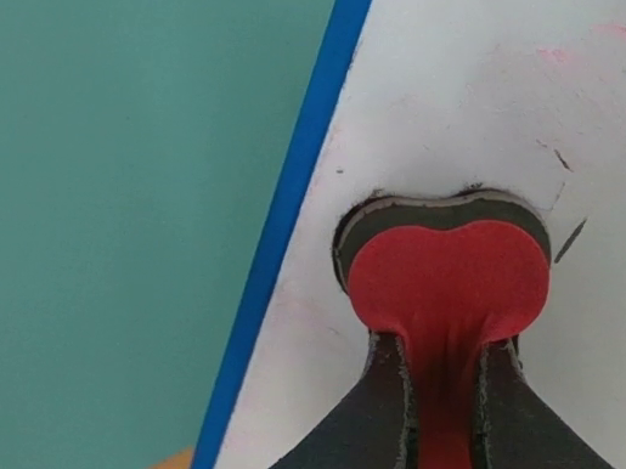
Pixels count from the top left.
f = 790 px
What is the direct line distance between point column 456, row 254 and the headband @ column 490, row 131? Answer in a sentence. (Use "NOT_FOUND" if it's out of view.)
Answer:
NOT_FOUND
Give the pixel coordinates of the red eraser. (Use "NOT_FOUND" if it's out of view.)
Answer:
column 450, row 276
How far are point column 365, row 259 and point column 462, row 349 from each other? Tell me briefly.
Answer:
About 21 millimetres, straight-line.
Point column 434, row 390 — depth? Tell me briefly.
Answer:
Looks like 126 millimetres.
